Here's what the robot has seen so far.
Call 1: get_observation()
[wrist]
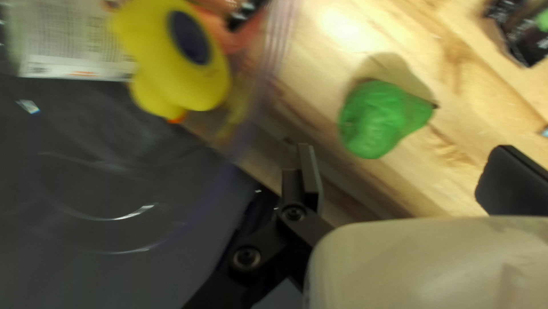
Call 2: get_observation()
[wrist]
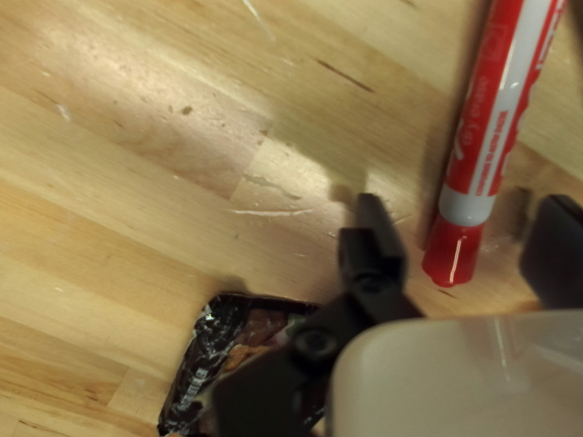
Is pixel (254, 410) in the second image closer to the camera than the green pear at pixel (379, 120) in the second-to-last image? yes
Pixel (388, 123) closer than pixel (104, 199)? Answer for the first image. yes
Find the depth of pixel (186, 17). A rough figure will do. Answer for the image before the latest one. approx. 215 millimetres
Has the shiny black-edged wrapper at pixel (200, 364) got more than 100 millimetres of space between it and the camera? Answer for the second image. yes
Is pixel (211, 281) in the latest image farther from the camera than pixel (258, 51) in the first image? no
